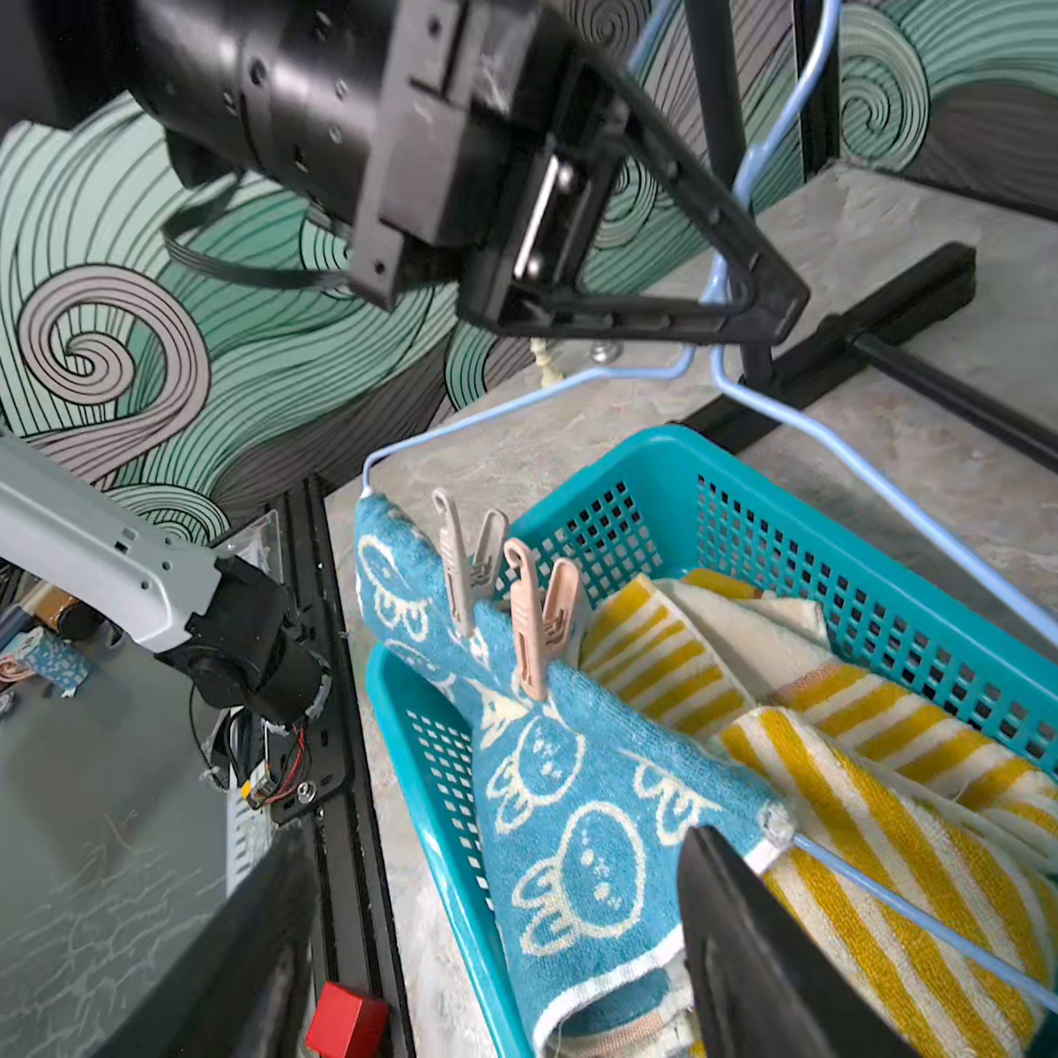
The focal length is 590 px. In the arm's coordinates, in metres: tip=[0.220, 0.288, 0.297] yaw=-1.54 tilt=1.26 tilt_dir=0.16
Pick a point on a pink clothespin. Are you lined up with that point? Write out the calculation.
Pink clothespin: pixel (541, 622)
Where the gripper would land if lowered vertically: (683, 1033)
Error right in the picture ≈ -0.016 m
Error up in the picture ≈ 0.116 m
Picture right, in the arm's axes = (cos(yaw), sin(yaw)) = (cos(-1.54), sin(-1.54)) = (0.031, -1.000)
Picture up, in the arm's axes = (-sin(yaw), cos(yaw)) = (1.000, 0.031)
Move = error right * picture right + error up * picture up = -0.016 * (0.031, -1.000) + 0.116 * (1.000, 0.031) = (0.116, 0.020) m
Goal = tip + move = (0.220, 0.288) + (0.116, 0.020) = (0.336, 0.308) m
Length of the move = sqrt(0.116^2 + 0.020^2) = 0.118 m
Lined up (within 0.02 m)? 0.118 >= 0.02, so no
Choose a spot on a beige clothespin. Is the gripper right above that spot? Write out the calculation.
Beige clothespin: pixel (471, 570)
Where the gripper would land if lowered vertically: (683, 1033)
Error right in the picture ≈ -0.048 m
Error up in the picture ≈ 0.151 m
Picture right, in the arm's axes = (cos(yaw), sin(yaw)) = (cos(-1.54), sin(-1.54)) = (0.031, -1.000)
Picture up, in the arm's axes = (-sin(yaw), cos(yaw)) = (1.000, 0.031)
Move = error right * picture right + error up * picture up = -0.048 * (0.031, -1.000) + 0.151 * (1.000, 0.031) = (0.150, 0.053) m
Goal = tip + move = (0.220, 0.288) + (0.150, 0.053) = (0.370, 0.341) m
Length of the move = sqrt(0.150^2 + 0.053^2) = 0.159 m
Lined up (within 0.02 m)? 0.159 >= 0.02, so no
